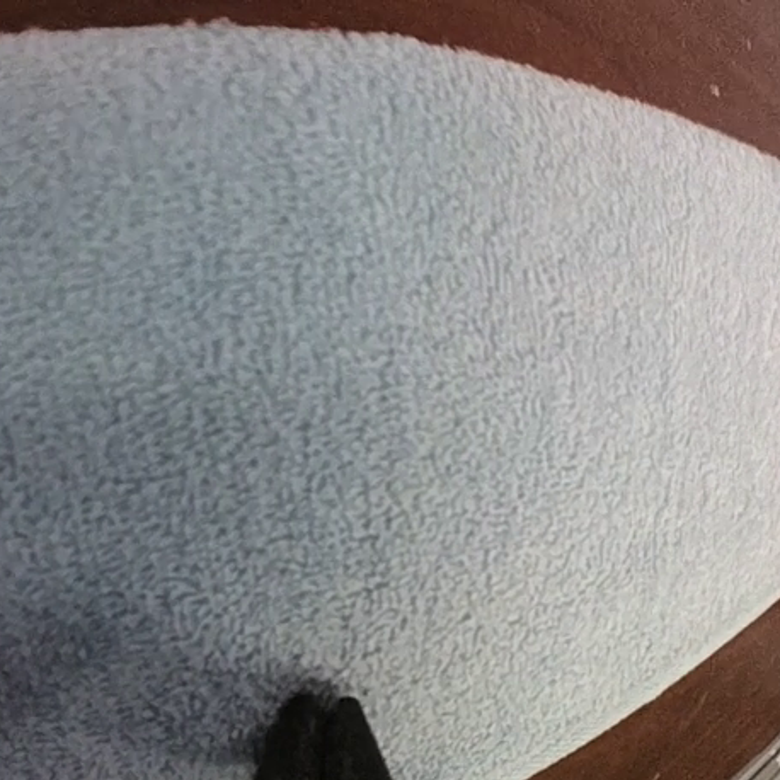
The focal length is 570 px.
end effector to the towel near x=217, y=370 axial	1.3 cm
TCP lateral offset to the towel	1.5 cm left
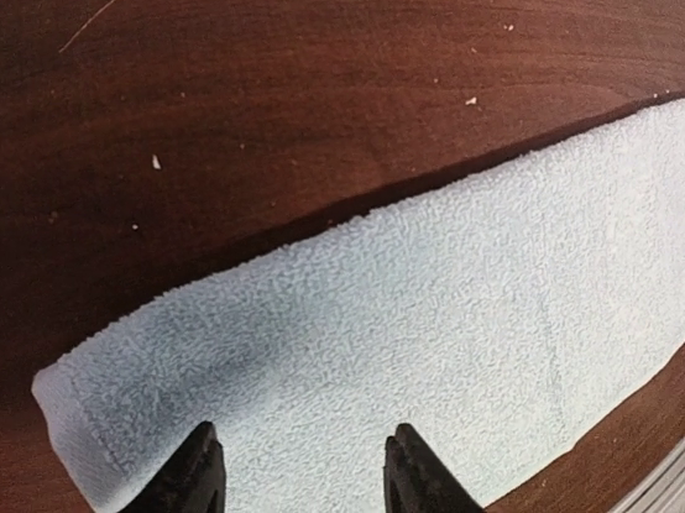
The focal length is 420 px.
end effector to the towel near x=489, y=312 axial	6.1 cm
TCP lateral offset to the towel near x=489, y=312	7.3 cm right
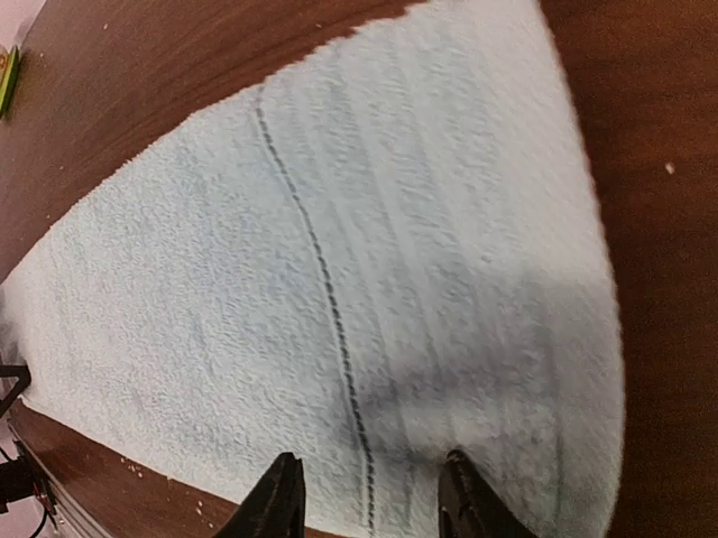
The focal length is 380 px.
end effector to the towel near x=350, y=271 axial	3.3 cm
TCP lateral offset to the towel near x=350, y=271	0.6 cm left
